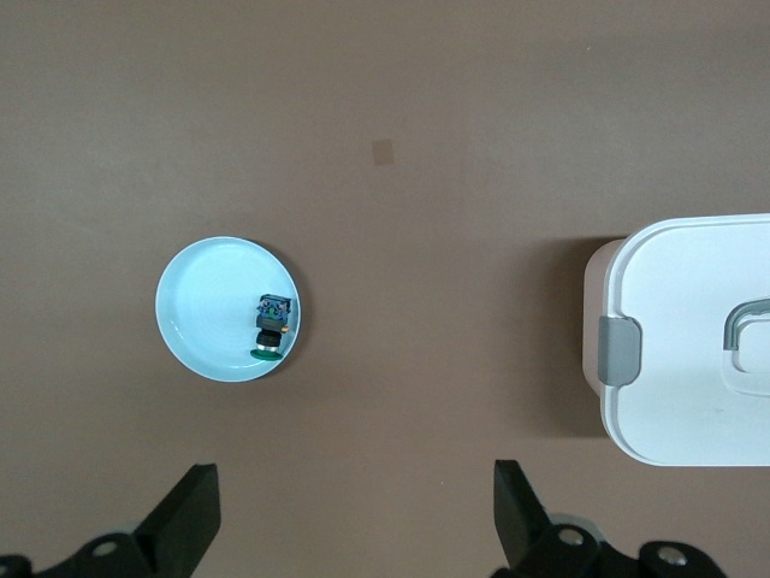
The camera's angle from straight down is 8 degrees.
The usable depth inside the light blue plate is 15 millimetres.
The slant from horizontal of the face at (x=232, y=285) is 1 degree.
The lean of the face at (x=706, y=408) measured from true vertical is 89 degrees.
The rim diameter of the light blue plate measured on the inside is 167 millimetres.
